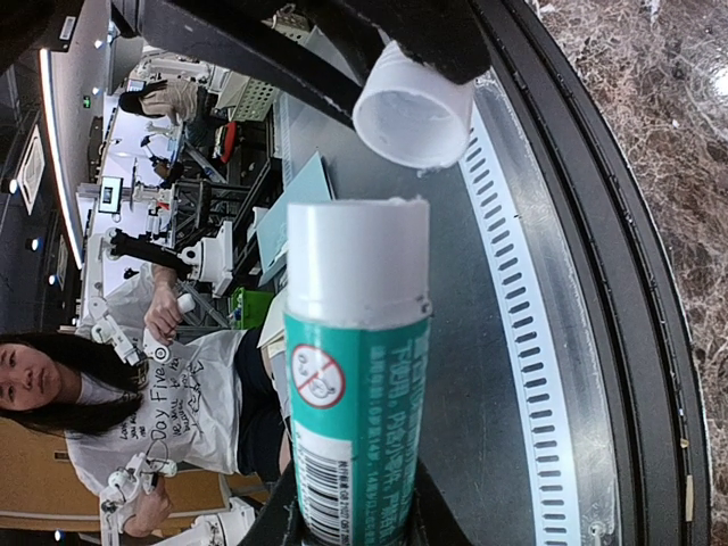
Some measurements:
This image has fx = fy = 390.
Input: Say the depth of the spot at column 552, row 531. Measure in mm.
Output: 206 mm.
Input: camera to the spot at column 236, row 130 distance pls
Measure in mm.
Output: 2587 mm.
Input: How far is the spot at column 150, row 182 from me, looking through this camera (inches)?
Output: 120.5 in.
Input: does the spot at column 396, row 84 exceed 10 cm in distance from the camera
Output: No.
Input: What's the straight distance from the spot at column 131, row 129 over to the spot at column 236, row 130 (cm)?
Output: 144.2 cm.
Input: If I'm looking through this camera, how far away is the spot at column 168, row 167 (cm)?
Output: 308.4 cm.
